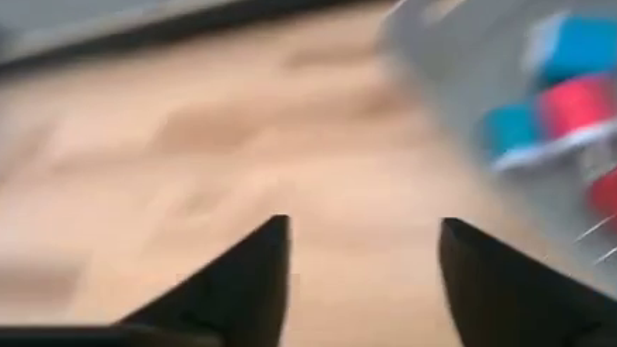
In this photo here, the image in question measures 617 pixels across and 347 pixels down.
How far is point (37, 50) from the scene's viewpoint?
18.83 inches

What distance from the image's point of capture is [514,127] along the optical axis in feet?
0.79

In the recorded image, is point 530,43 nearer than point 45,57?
Yes

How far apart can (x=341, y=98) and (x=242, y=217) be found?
111mm

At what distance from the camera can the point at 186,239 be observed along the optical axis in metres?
0.35

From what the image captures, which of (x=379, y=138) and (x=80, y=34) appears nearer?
(x=379, y=138)

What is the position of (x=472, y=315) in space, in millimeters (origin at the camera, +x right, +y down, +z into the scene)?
(31, 27, 87)

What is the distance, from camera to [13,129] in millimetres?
475

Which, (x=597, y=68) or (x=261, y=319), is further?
(x=597, y=68)

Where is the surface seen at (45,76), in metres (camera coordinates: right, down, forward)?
(-0.273, -0.101, 0.479)

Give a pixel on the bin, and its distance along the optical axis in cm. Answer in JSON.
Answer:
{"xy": [437, 28], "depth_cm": 26.2}

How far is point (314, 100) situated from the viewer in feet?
1.11

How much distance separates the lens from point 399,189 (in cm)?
29.2

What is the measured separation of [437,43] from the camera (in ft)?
0.89

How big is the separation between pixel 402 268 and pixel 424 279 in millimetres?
15

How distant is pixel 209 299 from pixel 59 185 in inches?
16.25

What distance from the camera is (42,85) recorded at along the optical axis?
477 millimetres

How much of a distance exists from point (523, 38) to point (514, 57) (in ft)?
0.04
